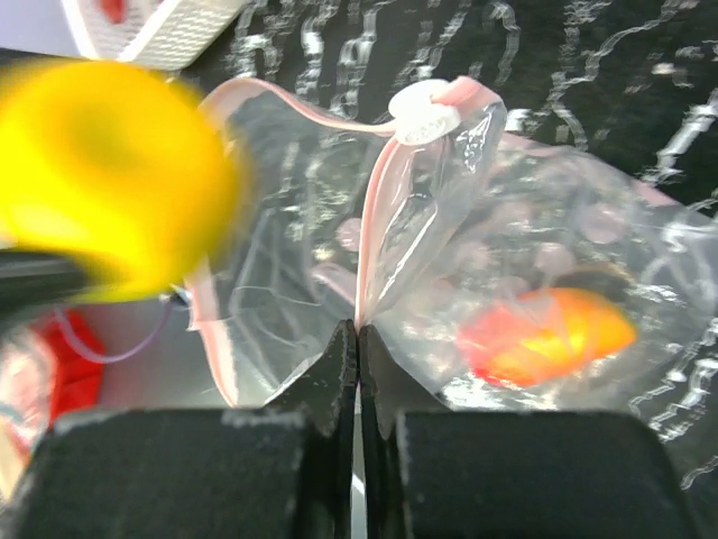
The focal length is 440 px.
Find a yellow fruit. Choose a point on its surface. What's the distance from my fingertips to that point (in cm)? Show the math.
Where the fingertips would meet: pixel (358, 331), depth ≈ 14.9 cm
Yellow fruit: pixel (123, 182), depth ≈ 11.3 cm
Forward = object depth − fingertip depth = 11.3 − 14.9 = -3.6 cm
Right of the fingertips ≈ -6.0 cm
Down from the fingertips ≈ -4.3 cm
Distance = √(forward² + right² + down²) = √((-3.6)² + (-6.0)² + (-4.3)²) = 8.2 cm
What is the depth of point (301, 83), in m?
0.430
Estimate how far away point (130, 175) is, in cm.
11.5
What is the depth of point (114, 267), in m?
0.115
